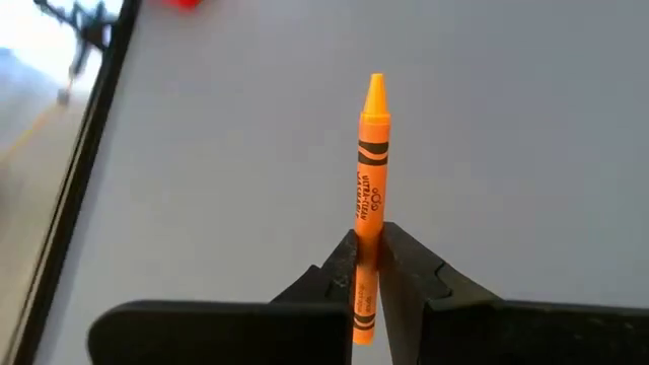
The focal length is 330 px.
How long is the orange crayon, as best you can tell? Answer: about 8.7 cm
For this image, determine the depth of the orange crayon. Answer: about 9.3 cm
